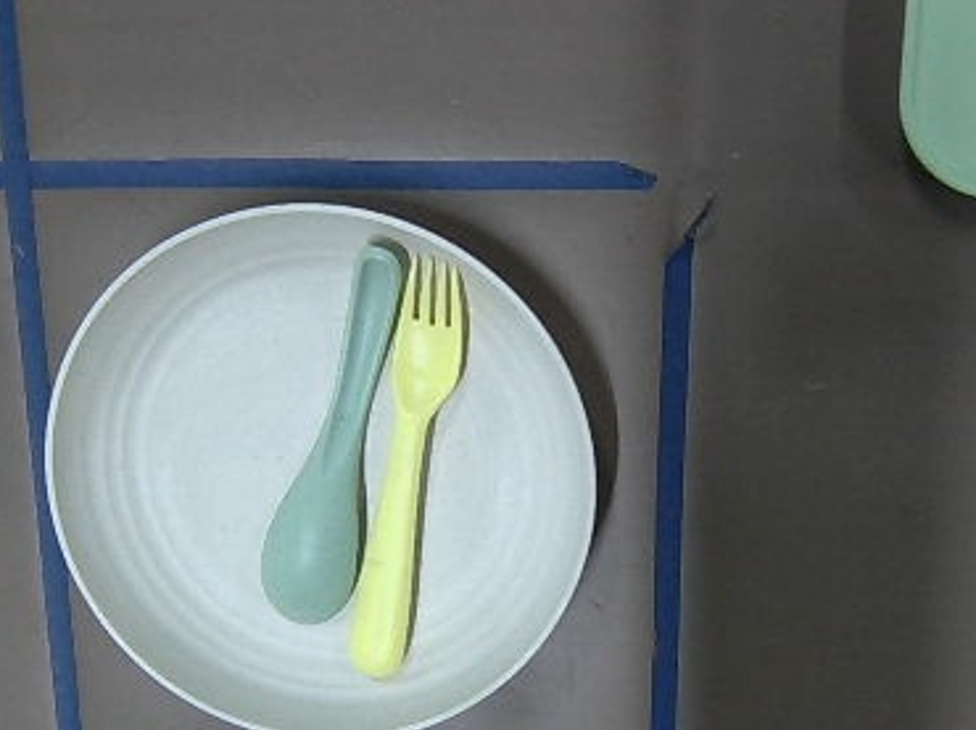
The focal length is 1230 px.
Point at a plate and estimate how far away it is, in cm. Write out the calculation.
Location: (196, 378)
Opposite edges: (122, 275), (516, 668)
Size in the image = √((516 - 122)² + (668 - 275)²) = 556 px
True size ≈ 20.3 cm
Distance = focal length × true size / size in the image = 1230 × 20.3 / 556 = 44.9 cm
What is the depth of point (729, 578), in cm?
47.9
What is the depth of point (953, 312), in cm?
44.7
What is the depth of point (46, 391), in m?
0.478
